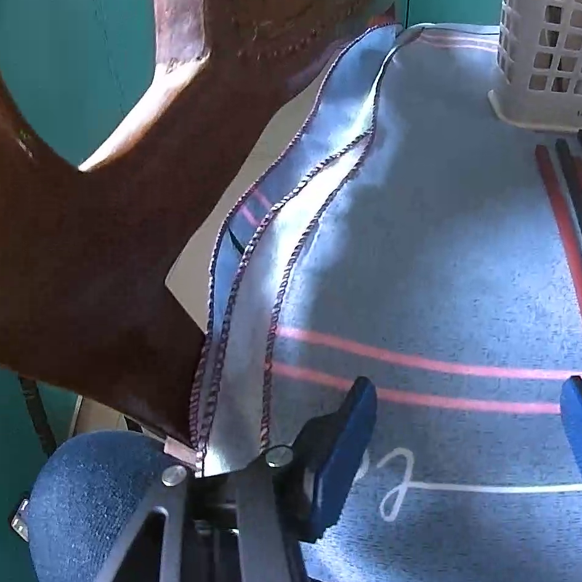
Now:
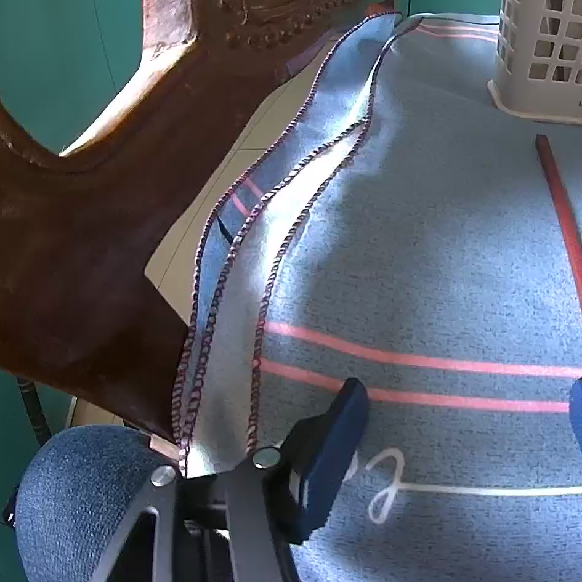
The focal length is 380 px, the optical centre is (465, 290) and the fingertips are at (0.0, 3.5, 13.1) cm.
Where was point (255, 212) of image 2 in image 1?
[265, 221]
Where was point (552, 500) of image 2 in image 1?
[555, 496]
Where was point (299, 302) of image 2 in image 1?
[309, 308]
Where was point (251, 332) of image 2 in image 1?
[263, 337]
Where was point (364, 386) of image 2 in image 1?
[374, 386]
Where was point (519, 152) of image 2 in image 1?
[520, 162]
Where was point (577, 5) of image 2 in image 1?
[575, 17]
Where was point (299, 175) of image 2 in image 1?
[306, 187]
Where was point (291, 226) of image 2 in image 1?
[300, 236]
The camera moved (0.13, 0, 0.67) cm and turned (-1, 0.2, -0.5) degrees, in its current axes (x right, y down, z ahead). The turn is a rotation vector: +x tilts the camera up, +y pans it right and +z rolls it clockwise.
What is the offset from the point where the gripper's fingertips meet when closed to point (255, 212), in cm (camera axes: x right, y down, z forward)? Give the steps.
Same point in image 1: (265, 221)
Lens distortion: too large to triangulate
Depth ≈ 14.7 cm
Right of the camera ≈ -9.3 cm
Down from the camera ≈ -3.5 cm
From the fingertips = (right, down, depth) - fingertips = (-9.3, -3.5, 14.7) - (0.0, 3.5, 13.1) = (-9.3, -7.0, 1.6) cm
Would the fingertips close on that exact spot? no
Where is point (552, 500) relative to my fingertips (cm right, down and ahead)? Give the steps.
Same point in image 1: (555, 496)
Lens distortion: large, but it mostly cancels out here
Corrected for the turn = (555, 496) rotated by (1, -0.2, 0.5) degrees = (551, 488)
Shift in y = 488 - 500 = -12 px
Pixels from centre = 488 - 290 = 198 px
Depth = (focal length · move down - pixels from centre · move ahead) / shift = (380 · 0 - 198 · 0.67) / (-12) = (0 - 132.66) / (-12) = -132.66 / (-12) = 11.1 cm
Right of the camera ≈ 2.9 cm
Down from the camera ≈ 7.0 cm
From the fingertips = (right, down, depth) - fingertips = (2.9, 7.0, 11.1) - (0.0, 3.5, 13.1) = (2.9, 3.5, -2.0) cm
Would the fingertips close on that exact spot? no
